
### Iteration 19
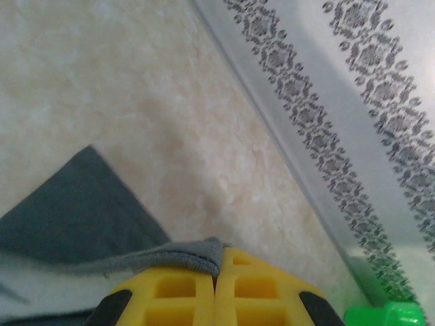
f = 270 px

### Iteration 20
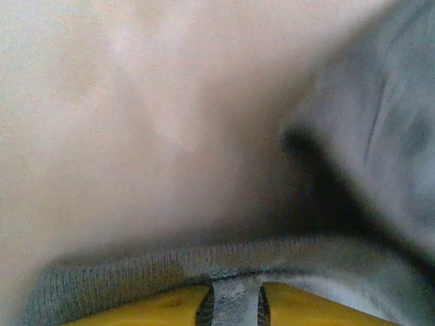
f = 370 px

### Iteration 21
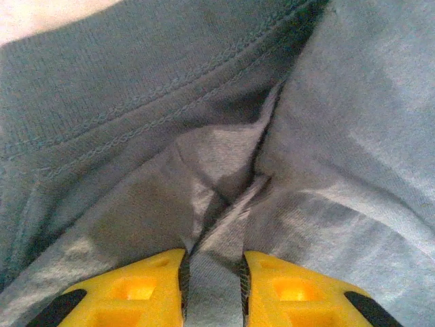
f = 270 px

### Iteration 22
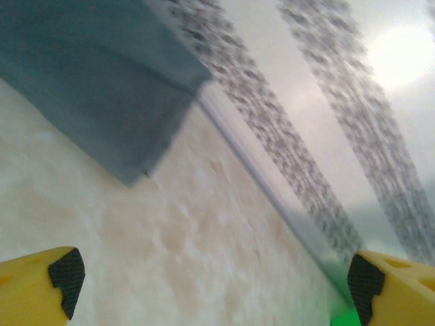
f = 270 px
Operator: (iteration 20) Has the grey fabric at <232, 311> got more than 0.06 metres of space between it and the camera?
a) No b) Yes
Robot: b
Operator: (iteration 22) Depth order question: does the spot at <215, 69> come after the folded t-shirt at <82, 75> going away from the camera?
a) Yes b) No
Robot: a
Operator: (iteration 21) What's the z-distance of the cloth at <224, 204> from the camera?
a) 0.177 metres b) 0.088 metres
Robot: b
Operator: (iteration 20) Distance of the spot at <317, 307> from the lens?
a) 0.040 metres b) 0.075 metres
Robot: b
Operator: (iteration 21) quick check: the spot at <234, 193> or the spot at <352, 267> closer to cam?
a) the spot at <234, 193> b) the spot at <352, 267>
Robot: a
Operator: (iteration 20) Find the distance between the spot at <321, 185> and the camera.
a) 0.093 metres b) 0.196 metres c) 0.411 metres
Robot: a
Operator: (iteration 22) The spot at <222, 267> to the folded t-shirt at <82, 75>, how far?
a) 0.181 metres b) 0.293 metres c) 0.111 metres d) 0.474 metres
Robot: b
